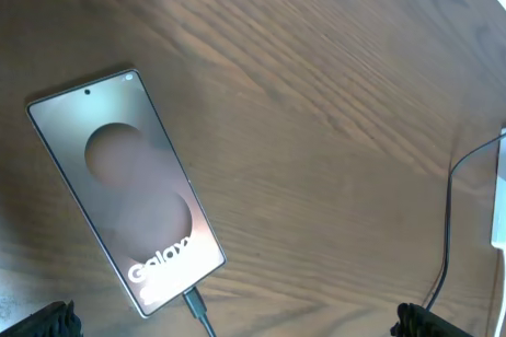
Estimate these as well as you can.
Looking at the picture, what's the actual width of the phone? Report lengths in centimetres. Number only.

7.5

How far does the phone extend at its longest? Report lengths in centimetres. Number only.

16.2

